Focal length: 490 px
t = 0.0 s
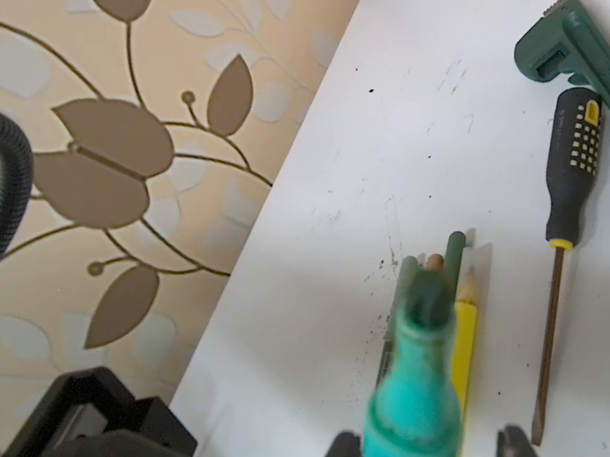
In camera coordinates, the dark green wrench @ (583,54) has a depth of 28 cm.
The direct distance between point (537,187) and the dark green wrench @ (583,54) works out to 9 cm.
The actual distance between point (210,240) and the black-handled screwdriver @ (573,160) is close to 57 cm.
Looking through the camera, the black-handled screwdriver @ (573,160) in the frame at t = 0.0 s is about 25 cm away.
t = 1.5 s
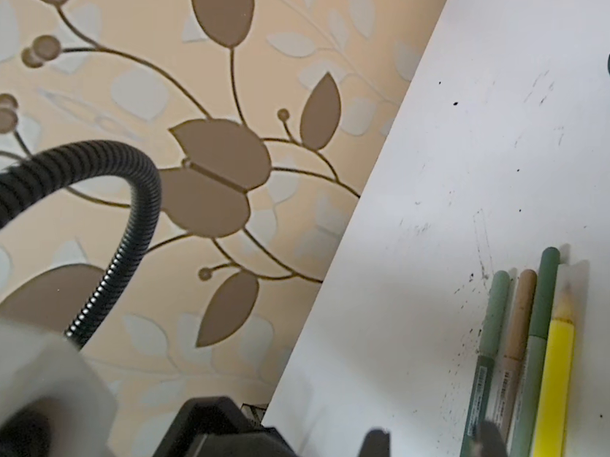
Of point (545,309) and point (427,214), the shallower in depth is point (545,309).
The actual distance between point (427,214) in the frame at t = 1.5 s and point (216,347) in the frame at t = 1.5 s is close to 37 cm.
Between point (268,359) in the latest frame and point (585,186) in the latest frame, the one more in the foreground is point (585,186) in the latest frame.
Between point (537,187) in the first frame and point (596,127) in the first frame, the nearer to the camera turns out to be point (596,127) in the first frame.
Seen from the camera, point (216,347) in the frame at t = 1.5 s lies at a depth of 74 cm.
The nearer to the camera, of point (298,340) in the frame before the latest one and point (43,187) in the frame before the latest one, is point (298,340) in the frame before the latest one.
